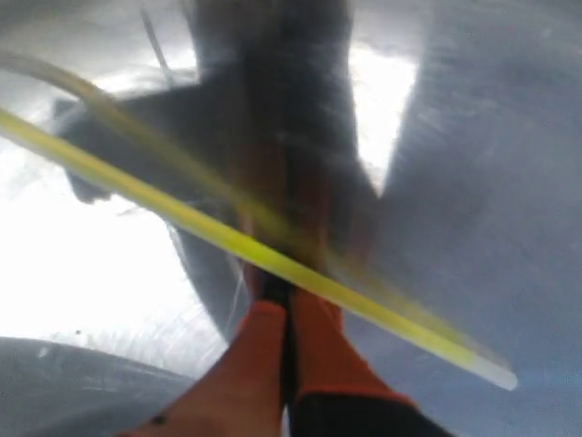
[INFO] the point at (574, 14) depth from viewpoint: 3.3 in
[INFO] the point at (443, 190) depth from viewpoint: 4.2 in
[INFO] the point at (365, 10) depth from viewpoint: 3.4 in
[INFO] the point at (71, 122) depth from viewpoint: 4.0 in
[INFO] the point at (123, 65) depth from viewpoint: 3.8 in
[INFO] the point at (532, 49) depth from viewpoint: 3.5 in
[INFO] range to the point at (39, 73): 3.7 in
